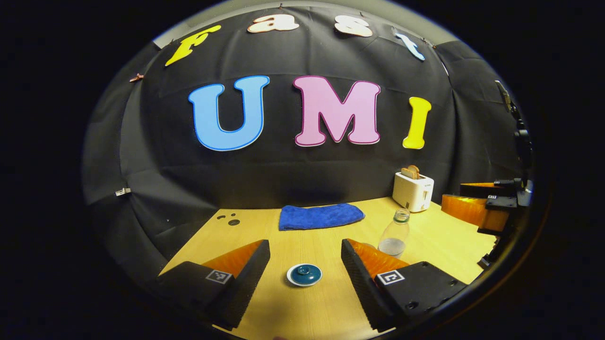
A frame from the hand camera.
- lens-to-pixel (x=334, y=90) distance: 47.5 cm
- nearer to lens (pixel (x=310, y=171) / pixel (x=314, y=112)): pixel (x=314, y=112)
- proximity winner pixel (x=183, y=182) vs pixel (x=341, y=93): pixel (x=341, y=93)
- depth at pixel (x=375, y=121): 53.0 cm
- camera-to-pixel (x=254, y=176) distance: 60.0 cm
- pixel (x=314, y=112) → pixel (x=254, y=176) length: 37.2 cm
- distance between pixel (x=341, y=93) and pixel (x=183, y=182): 82.0 cm
